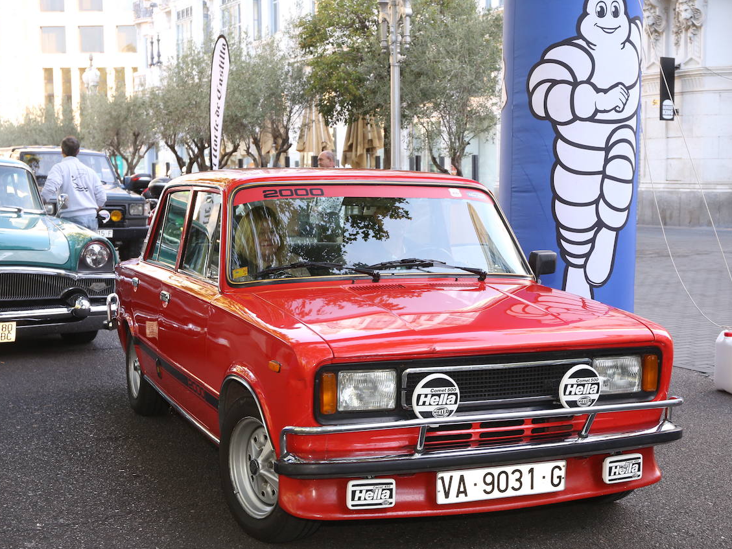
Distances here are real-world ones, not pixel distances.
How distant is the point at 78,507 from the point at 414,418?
1844 mm

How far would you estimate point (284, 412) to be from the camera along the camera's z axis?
12.4 ft

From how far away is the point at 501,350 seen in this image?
3848 mm

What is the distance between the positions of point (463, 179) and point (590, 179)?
2.82m

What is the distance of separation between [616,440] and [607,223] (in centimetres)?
411

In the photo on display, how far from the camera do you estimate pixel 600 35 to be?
7.71 metres

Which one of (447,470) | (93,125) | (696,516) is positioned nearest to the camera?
(447,470)

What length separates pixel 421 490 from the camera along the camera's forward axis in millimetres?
3829

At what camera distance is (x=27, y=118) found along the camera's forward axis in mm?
60317

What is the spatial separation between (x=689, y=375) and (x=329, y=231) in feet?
13.4

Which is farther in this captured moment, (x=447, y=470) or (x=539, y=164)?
(x=539, y=164)

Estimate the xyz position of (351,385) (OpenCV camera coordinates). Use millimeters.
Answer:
(-55, 415, 3763)

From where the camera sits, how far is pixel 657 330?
422 centimetres

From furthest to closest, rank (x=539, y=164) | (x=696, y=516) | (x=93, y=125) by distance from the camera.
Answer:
(x=93, y=125) > (x=539, y=164) > (x=696, y=516)

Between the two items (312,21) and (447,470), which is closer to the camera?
(447,470)

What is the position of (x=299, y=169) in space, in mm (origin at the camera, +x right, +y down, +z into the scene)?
(-349, -555, 5356)

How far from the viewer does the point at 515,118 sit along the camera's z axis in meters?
8.02

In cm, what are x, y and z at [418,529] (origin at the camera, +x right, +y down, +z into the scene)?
(23, 111, 437)

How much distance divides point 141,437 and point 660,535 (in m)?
3.12

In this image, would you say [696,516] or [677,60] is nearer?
[696,516]

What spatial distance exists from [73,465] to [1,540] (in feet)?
3.81

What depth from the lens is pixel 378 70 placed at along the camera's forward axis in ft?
84.0

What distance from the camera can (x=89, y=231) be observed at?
9594mm
